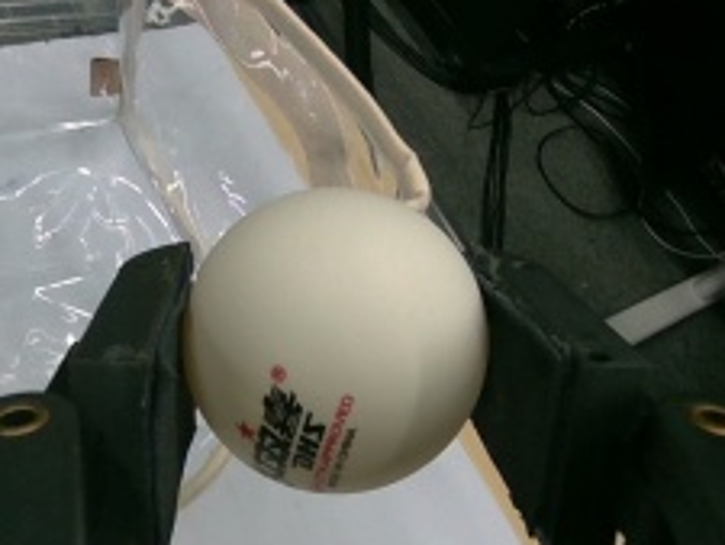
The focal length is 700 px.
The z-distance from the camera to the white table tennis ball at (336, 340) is 77 millimeters.
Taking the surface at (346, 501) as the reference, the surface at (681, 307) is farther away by 1199 millimeters.
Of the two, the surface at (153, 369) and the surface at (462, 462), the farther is the surface at (462, 462).
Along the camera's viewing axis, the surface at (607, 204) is 1674 millimeters out.
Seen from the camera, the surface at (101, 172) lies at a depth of 399 millimeters.
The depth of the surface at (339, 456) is 80 millimeters.
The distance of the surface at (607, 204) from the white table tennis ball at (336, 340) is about 1697 millimeters.
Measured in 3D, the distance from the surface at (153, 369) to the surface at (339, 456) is 24 millimeters.
